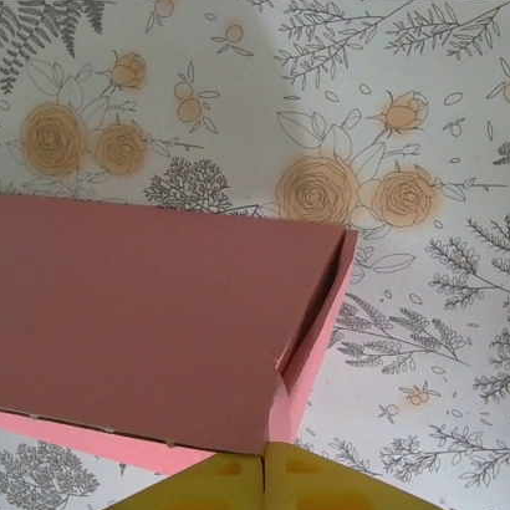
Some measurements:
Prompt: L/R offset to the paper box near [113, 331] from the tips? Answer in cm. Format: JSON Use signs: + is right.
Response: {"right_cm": -3.7}

